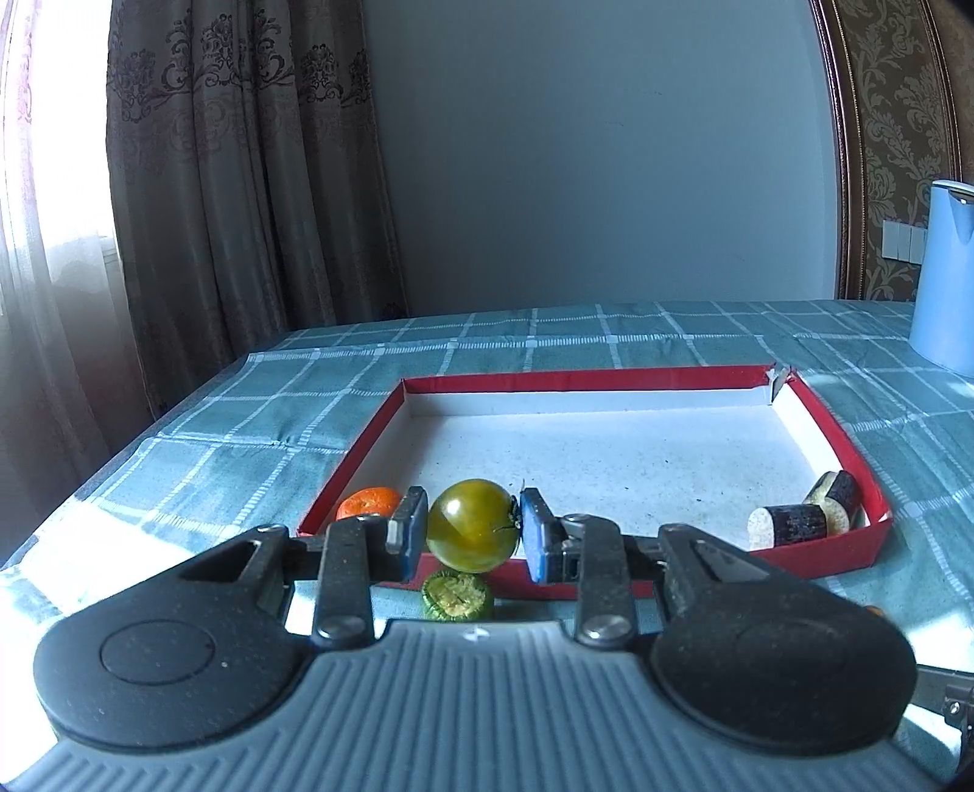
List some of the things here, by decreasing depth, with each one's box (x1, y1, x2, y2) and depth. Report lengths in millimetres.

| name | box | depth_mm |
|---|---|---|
| patterned curtain | [107, 0, 405, 412] | 783 |
| red white box | [299, 366, 891, 599] | 298 |
| green cucumber piece | [421, 570, 494, 622] | 180 |
| eggplant piece | [748, 504, 827, 550] | 176 |
| eggplant piece | [804, 470, 862, 536] | 175 |

